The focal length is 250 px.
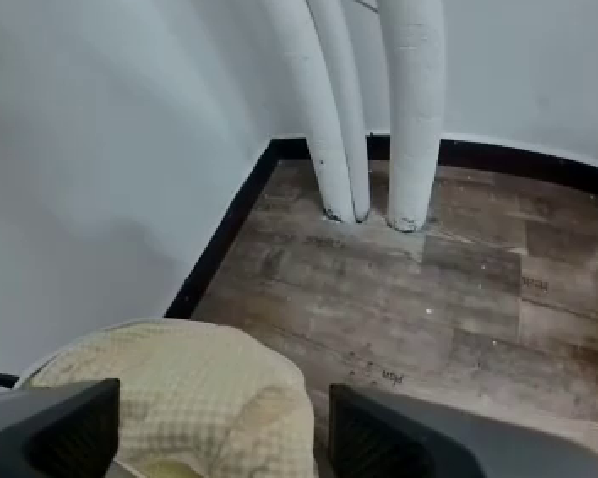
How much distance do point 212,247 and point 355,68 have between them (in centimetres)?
51.7

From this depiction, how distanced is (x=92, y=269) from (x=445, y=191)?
32.40 inches

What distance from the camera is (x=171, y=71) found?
1.551 feet

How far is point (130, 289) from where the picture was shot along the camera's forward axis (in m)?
0.447

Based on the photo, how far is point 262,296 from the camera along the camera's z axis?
60.7 cm

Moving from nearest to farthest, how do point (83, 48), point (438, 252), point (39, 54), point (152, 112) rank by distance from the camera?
point (39, 54) → point (83, 48) → point (152, 112) → point (438, 252)

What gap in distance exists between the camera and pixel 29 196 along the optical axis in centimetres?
25.3

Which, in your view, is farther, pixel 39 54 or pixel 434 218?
pixel 434 218

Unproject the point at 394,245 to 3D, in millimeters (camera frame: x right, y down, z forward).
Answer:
(221, 14, 605)

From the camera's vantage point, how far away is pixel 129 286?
1.451ft

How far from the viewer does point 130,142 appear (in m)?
0.413

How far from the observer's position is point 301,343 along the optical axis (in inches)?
20.49

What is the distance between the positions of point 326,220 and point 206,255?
1.091 feet

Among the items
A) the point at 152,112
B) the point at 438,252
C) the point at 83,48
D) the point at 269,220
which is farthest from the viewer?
the point at 269,220

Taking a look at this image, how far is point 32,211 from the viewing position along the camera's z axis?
0.260 m

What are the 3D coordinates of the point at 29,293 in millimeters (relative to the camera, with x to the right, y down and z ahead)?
(-428, 83, 258)

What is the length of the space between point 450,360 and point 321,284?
304 mm

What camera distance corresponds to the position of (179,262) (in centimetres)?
56.4

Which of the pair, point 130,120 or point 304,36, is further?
point 130,120

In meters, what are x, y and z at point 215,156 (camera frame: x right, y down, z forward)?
(-0.208, -0.220, 0.628)

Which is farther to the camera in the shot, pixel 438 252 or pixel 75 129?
pixel 438 252

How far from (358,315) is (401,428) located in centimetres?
50.0

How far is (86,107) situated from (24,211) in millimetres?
216
